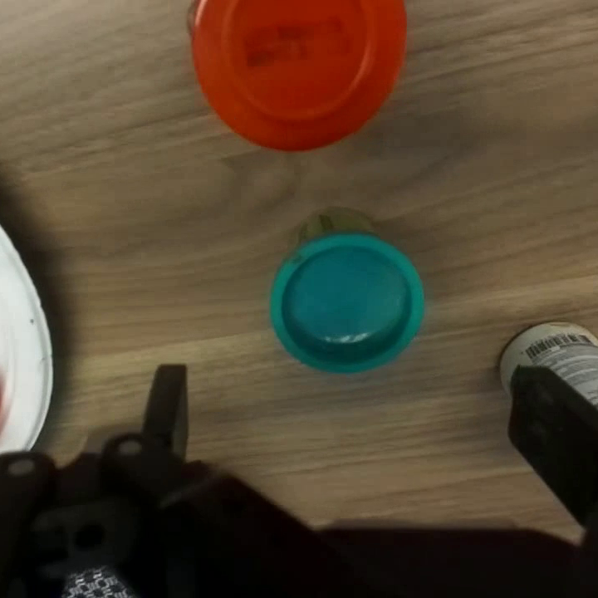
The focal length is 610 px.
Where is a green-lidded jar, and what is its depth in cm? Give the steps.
Position in the image: (348, 303)
Edge pixels: (279, 266), (411, 340)
Size in the image = √((411 − 279)² + (340 − 266)²) = 151 px
Physical size ≈ 5.1 cm
Depth = focal length × physical size ÷ size in the image = 610 × 5.1 ÷ 151 = 20.6 cm
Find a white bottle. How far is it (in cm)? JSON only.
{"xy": [592, 374], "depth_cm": 21.7}
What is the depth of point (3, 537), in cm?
9.0
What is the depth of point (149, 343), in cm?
27.6
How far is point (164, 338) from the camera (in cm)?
27.4
